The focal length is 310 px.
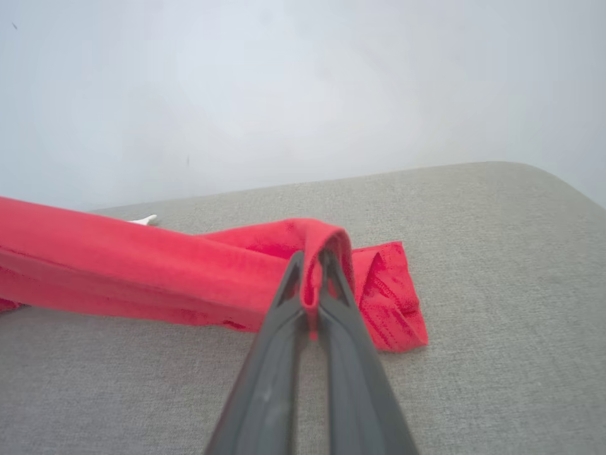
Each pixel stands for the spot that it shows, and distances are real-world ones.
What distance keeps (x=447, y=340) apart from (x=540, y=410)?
54mm

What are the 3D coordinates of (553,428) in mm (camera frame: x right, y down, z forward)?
(118, 96, 135)

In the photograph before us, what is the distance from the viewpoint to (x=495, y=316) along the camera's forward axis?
0.619ft

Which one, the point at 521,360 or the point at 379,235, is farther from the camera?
the point at 379,235

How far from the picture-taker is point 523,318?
18.5cm

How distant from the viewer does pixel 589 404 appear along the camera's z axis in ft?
0.463

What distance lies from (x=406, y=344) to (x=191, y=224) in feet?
0.828

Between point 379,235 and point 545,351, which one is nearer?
point 545,351

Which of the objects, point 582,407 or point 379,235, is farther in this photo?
point 379,235

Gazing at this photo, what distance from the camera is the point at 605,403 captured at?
14.1cm

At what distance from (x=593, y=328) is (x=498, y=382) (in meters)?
0.079

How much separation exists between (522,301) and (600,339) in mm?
45

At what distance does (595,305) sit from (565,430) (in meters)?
0.096

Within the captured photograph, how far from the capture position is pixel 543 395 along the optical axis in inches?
5.77

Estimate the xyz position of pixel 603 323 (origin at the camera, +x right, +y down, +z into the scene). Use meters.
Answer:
(0.187, 0.060, 0.176)

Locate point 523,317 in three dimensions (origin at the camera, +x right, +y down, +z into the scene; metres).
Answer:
(0.139, 0.057, 0.186)

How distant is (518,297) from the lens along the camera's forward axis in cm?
19.8

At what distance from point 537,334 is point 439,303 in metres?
0.059

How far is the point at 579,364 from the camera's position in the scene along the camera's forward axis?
0.158 m

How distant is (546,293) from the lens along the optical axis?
19.8 centimetres

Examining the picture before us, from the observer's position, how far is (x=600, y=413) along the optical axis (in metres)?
0.138
